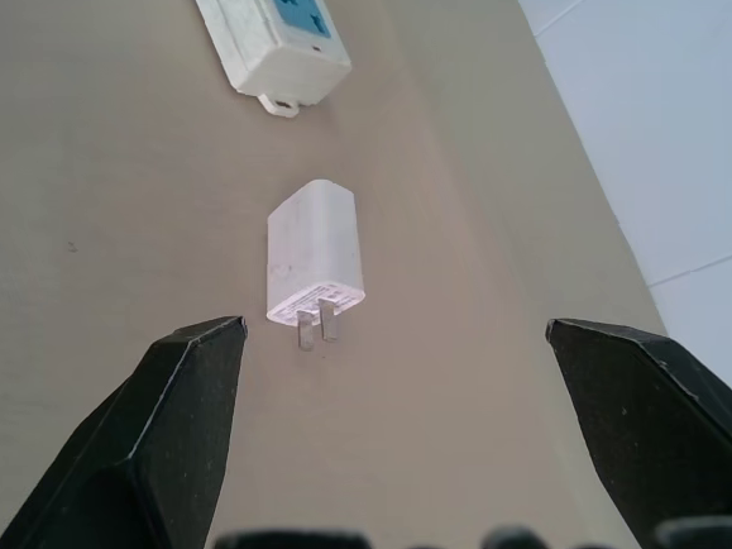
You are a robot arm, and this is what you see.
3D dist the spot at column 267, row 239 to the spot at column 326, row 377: 63 millimetres.
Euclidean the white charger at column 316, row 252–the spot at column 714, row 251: 561 millimetres.
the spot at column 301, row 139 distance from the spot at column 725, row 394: 216 millimetres.
